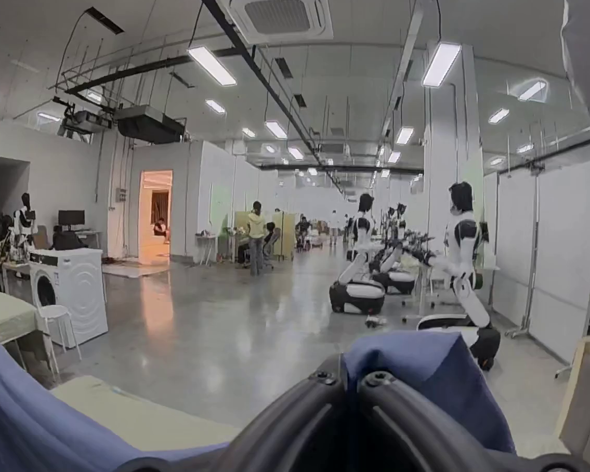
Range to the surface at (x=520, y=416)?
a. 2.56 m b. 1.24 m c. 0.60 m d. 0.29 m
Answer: b
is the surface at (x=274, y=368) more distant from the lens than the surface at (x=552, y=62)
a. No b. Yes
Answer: a
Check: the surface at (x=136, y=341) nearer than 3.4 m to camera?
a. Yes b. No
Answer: a
